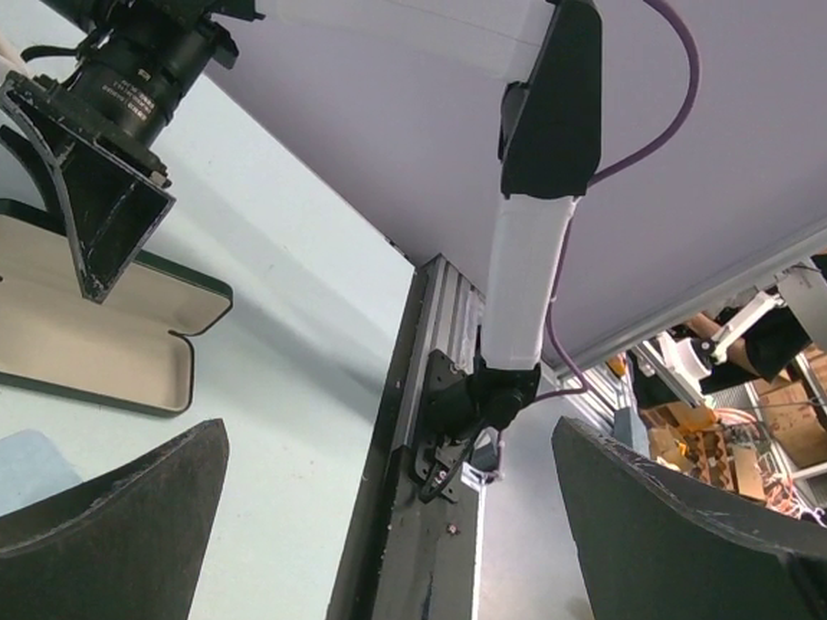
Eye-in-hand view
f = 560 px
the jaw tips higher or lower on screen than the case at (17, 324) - Lower
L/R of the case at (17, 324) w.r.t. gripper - Left
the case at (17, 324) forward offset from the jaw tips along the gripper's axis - 18 cm
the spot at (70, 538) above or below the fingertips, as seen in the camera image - Below
